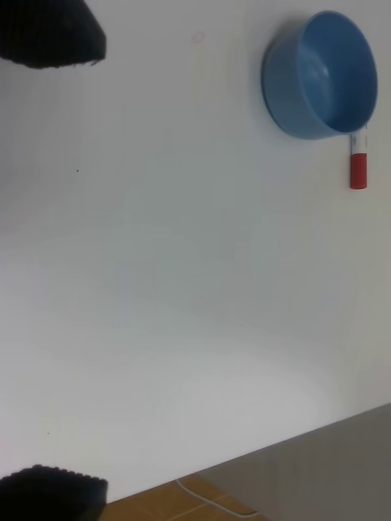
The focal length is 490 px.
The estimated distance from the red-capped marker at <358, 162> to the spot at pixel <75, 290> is 0.36 metres.
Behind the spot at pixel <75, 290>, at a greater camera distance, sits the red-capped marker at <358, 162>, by 0.18 metres.
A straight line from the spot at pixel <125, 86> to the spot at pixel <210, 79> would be 0.09 metres long.
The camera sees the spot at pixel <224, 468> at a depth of 1.26 metres.
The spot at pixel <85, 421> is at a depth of 0.39 metres.
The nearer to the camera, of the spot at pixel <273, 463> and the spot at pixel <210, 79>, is the spot at pixel <210, 79>.
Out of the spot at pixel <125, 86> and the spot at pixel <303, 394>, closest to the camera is the spot at pixel <125, 86>.
